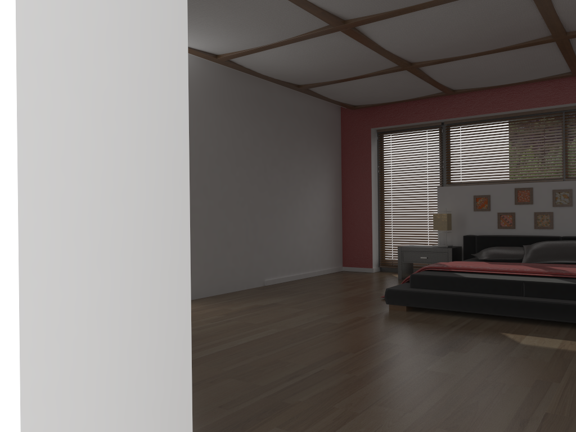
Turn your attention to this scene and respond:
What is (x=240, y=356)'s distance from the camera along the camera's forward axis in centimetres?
298

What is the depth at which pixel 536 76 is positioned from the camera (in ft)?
18.3

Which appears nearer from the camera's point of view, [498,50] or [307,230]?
[498,50]

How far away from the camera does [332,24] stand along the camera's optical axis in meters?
3.98

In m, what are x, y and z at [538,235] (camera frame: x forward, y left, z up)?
(5.76, -2.89, -0.23)

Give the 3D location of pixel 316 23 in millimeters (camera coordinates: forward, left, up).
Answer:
(4003, -228, 1546)

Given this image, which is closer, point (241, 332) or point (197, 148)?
point (241, 332)

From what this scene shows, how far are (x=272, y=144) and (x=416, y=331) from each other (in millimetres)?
3307

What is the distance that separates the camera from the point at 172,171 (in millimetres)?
573

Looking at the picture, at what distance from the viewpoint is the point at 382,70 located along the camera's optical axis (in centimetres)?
531

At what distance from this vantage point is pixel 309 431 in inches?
75.9

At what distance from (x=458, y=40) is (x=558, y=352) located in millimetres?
2650

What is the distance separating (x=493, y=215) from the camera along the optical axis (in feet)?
20.3

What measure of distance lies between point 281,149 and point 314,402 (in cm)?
442

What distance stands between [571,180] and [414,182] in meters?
1.95

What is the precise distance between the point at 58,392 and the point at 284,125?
6.06 meters

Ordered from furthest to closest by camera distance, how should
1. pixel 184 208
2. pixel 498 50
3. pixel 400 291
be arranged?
pixel 498 50 > pixel 400 291 > pixel 184 208

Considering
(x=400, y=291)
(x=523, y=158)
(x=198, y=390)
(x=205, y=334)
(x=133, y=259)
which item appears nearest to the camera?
(x=133, y=259)

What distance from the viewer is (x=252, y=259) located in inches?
229

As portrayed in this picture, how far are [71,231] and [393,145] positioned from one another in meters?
7.14

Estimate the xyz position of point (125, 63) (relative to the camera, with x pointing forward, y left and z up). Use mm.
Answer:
(522, 170, 159)

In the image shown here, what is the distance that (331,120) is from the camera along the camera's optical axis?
24.0 feet

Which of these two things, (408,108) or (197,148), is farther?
(408,108)
